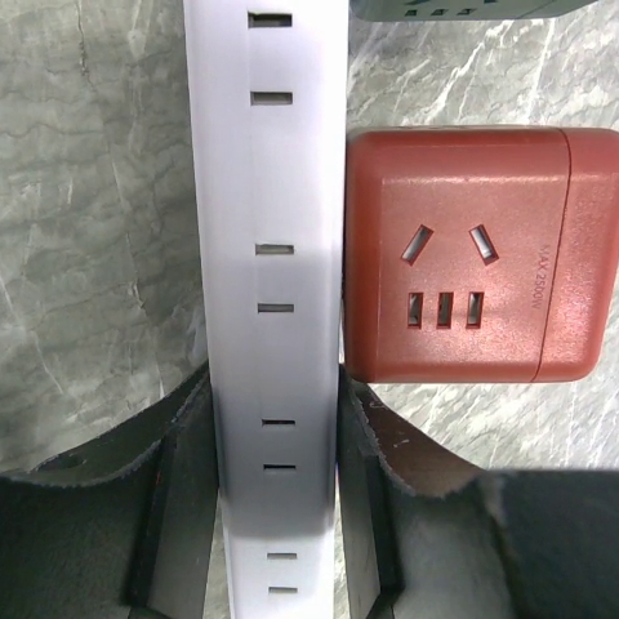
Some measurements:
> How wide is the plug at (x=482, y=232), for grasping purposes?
0.057 meters
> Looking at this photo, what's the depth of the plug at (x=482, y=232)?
0.102 meters
